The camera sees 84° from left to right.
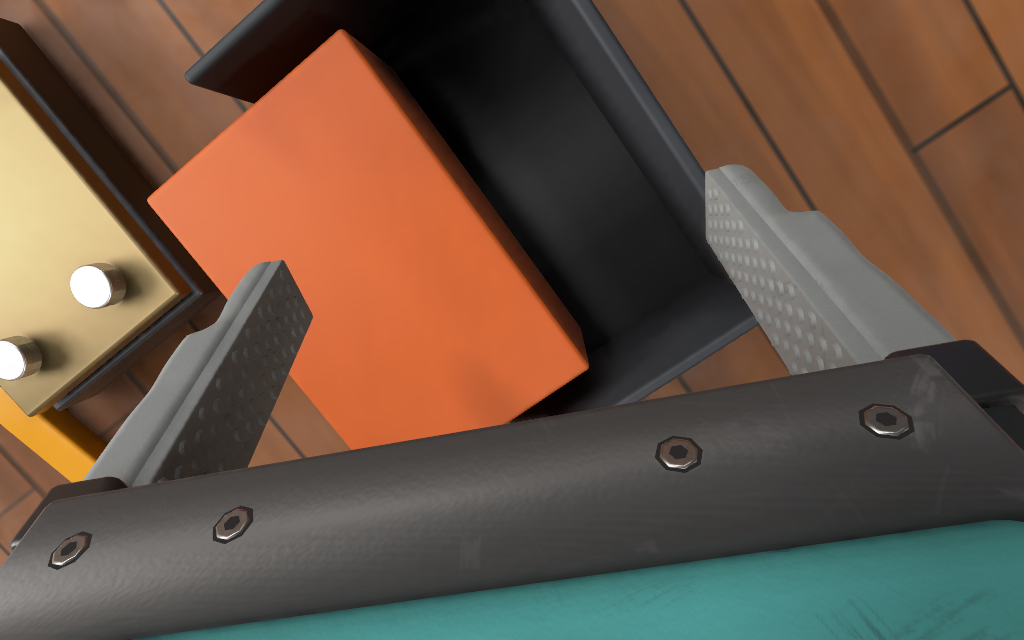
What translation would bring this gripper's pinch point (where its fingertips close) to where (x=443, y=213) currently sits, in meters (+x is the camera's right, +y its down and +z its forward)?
(-0.021, -0.022, 0.064)

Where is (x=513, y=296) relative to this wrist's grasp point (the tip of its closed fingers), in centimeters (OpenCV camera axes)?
(0.5, 1.0, 6.9)

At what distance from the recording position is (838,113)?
0.27 meters

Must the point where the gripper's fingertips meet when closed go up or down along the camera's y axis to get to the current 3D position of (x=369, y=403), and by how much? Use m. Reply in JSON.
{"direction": "down", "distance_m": 0.054}

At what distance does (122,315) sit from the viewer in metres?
0.27

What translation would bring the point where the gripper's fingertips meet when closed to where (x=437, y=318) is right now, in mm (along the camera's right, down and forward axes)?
(-25, 19, 73)

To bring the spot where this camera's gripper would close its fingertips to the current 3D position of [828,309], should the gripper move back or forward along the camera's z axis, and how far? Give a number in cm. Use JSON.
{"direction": "back", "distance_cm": 6.1}

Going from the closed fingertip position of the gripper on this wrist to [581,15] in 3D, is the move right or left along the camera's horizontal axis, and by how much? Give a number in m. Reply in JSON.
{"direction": "right", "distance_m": 0.028}

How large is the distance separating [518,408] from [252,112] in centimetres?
15.3

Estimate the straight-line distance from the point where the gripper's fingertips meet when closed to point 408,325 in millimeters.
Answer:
86

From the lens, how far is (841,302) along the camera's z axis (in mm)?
90

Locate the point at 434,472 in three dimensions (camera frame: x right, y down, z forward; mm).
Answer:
(-9, 17, 64)

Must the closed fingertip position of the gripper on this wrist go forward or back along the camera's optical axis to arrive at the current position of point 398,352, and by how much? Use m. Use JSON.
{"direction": "forward", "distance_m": 0.077}

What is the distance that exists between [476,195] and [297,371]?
0.348 ft

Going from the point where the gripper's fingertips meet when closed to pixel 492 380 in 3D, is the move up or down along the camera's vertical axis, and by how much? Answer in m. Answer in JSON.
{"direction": "down", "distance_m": 0.044}

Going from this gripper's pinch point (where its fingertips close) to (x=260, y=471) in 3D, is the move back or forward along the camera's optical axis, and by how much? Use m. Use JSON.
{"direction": "back", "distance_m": 0.081}

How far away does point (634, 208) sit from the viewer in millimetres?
279

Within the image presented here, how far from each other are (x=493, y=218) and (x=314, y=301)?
0.08 metres

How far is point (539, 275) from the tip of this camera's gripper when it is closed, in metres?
0.12

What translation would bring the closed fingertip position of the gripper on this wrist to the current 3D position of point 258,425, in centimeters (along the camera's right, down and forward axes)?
(-5.2, 4.3, -2.6)
